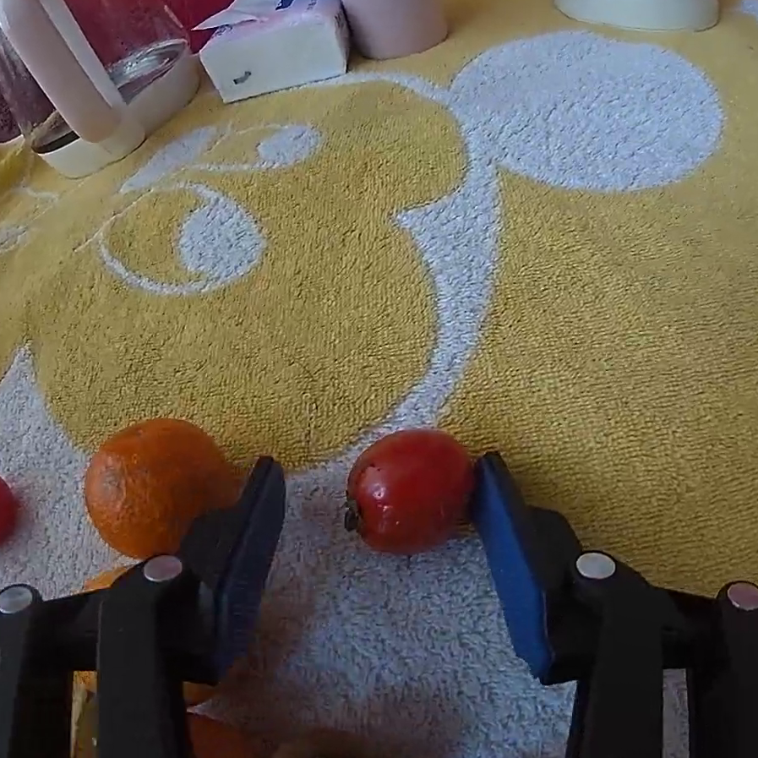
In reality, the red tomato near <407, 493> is 1.1 in wide.
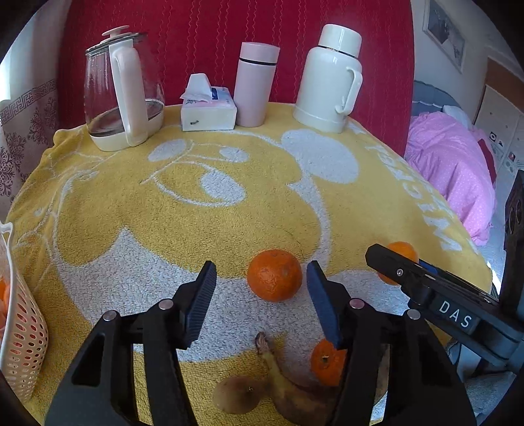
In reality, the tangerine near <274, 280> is 1.5 in wide.
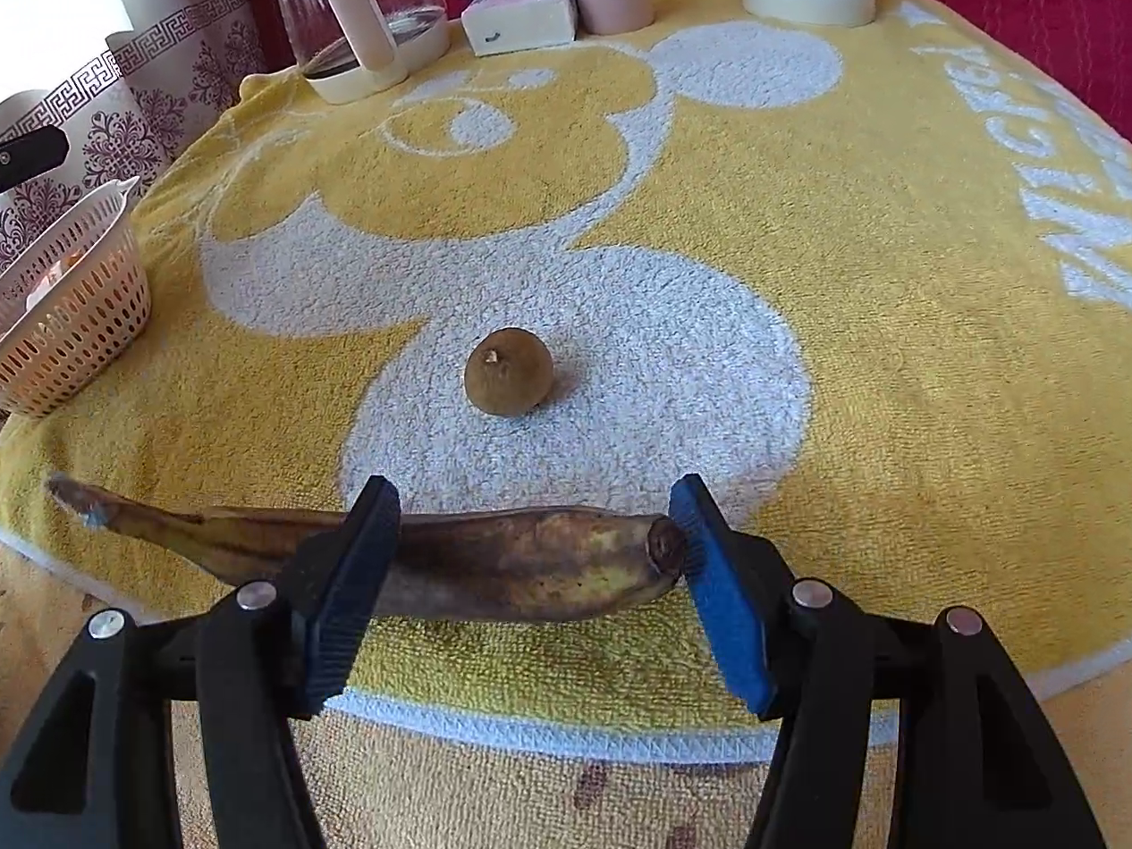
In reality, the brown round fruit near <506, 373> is 1.1 in wide.
